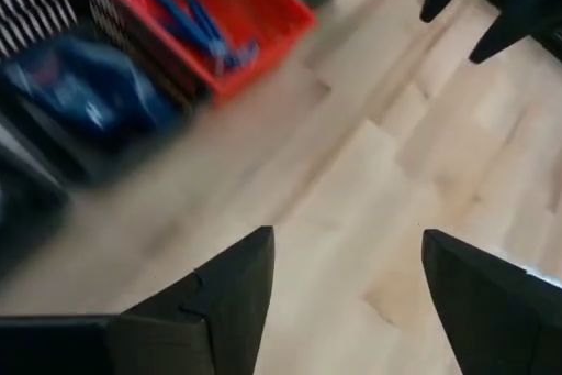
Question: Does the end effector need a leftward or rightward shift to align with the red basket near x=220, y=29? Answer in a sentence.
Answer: To line up with the red basket near x=220, y=29, the gripper must shift left.

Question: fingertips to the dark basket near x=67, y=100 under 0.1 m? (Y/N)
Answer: N

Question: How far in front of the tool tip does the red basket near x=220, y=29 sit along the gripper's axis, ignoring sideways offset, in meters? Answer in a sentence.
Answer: Moving straight along its axis, the tool tip reaches the level of the red basket near x=220, y=29 after 0.26 m.

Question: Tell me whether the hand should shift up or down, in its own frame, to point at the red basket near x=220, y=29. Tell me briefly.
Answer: Move up.

